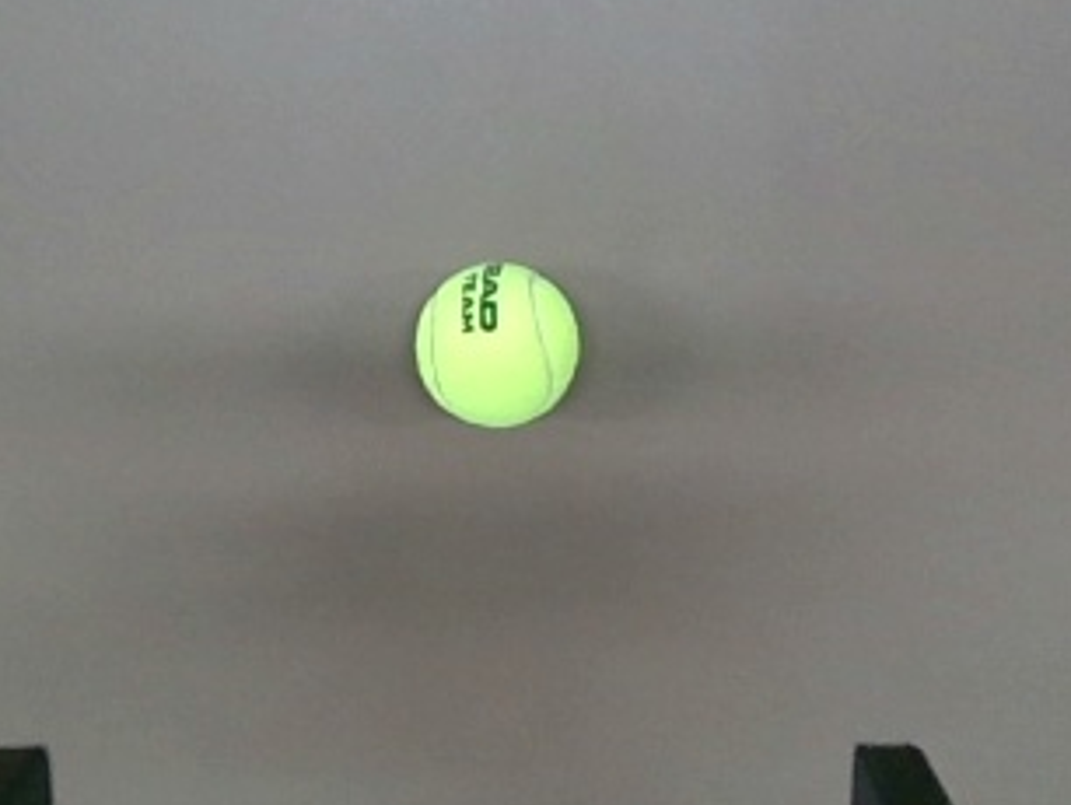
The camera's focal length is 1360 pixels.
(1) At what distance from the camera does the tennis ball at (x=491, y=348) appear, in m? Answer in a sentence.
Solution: Seen from the camera, the tennis ball at (x=491, y=348) lies at a depth of 0.511 meters.
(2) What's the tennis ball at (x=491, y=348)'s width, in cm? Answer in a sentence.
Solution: The tennis ball at (x=491, y=348) measures 6.5 centimeters across.
